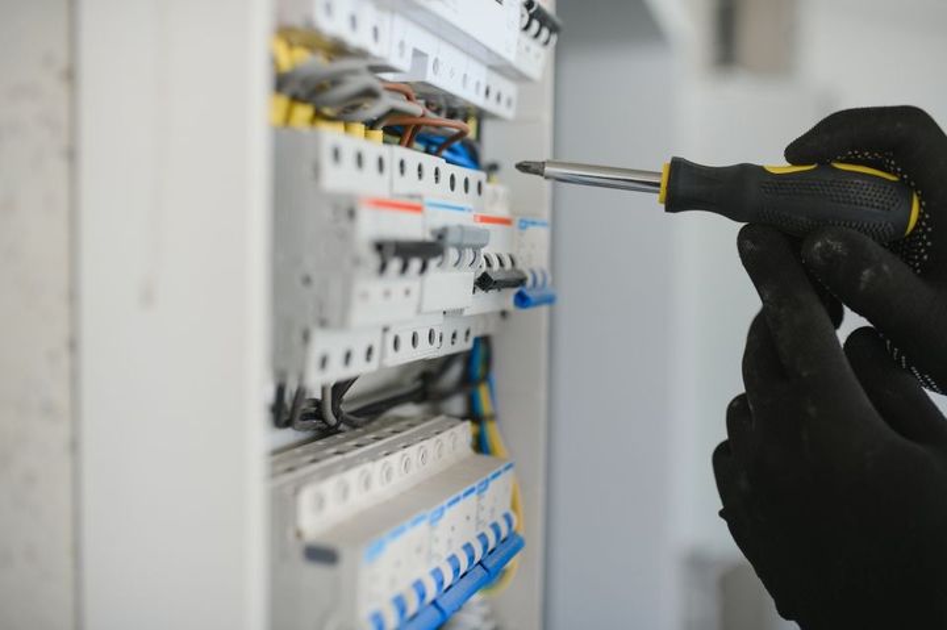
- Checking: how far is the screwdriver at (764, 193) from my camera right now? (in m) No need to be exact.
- approx. 0.61 m
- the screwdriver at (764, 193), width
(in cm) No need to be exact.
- approx. 3 cm
